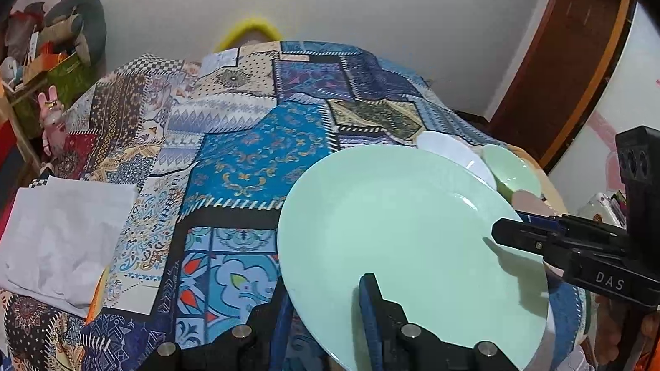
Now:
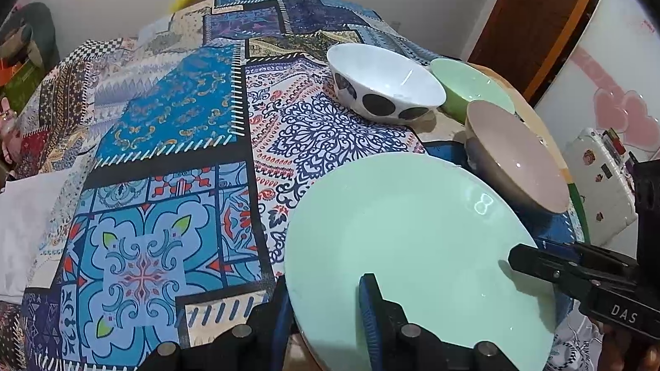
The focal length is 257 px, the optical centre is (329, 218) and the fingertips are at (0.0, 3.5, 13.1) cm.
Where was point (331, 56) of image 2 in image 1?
[417, 143]
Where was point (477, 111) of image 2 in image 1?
[518, 201]
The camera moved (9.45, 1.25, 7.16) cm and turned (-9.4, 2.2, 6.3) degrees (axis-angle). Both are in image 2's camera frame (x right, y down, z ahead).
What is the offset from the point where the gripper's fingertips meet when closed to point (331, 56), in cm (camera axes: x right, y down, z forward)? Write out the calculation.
In image 1: (417, 143)
Lens distortion: too large to triangulate
Depth by eye ≈ 24.3 cm
Right of the camera ≈ 0.2 cm
Down from the camera ≈ -17.7 cm
Offset = (right, down, depth) - fingertips = (0.2, -17.7, 24.3) - (0.0, 3.5, 13.1) = (0.2, -21.2, 11.2) cm
If I closed now, would that point be between the fingertips? no
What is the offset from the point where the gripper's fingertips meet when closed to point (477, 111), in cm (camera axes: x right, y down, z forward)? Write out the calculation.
In image 1: (518, 201)
Lens distortion: too large to triangulate
Depth by eye ≈ 23.2 cm
Right of the camera ≈ 16.3 cm
Down from the camera ≈ -11.8 cm
Offset = (right, down, depth) - fingertips = (16.3, -11.8, 23.2) - (0.0, 3.5, 13.1) = (16.3, -15.3, 10.1) cm
If I closed now, would that point be between the fingertips? no
